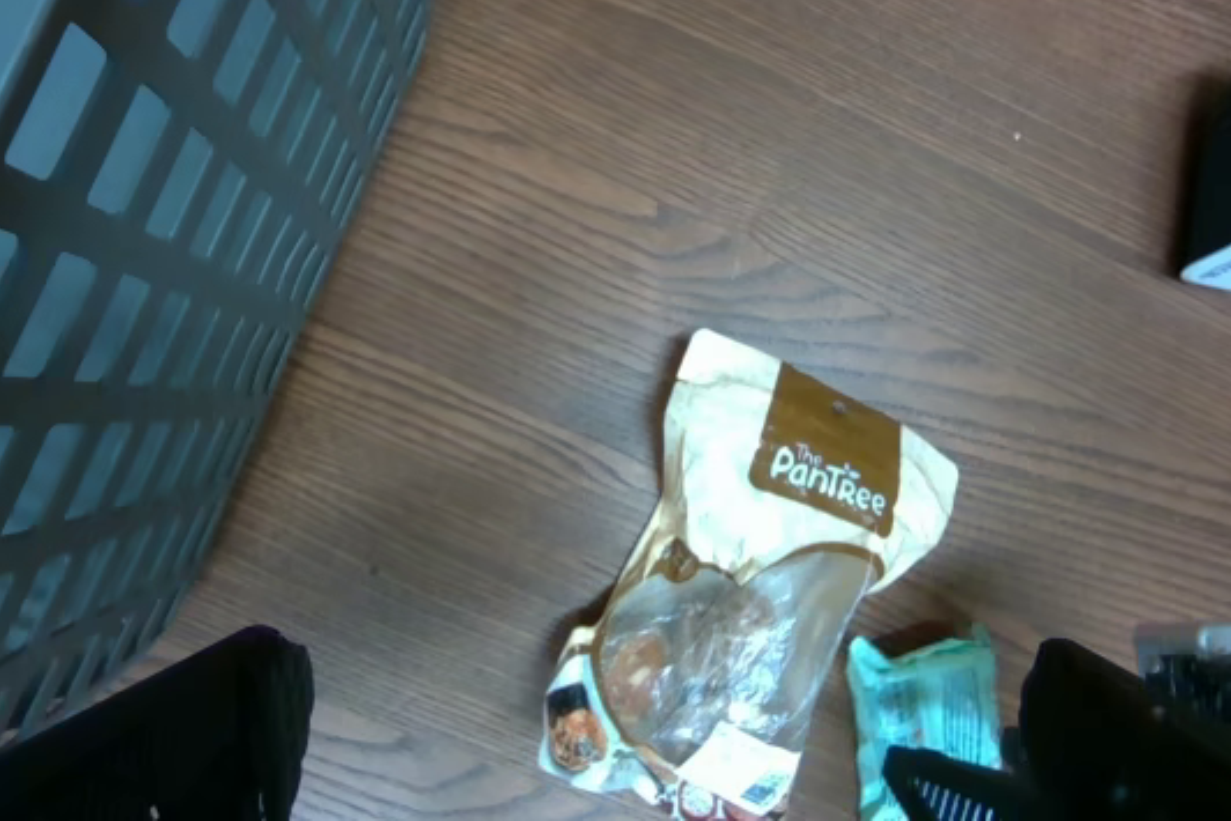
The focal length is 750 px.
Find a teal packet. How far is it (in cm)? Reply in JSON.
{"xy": [926, 690], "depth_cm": 35.4}
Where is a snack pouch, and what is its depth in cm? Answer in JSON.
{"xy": [808, 489], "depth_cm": 33.1}
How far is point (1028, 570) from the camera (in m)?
0.397
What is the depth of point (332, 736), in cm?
35.0
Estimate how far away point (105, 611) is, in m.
0.248
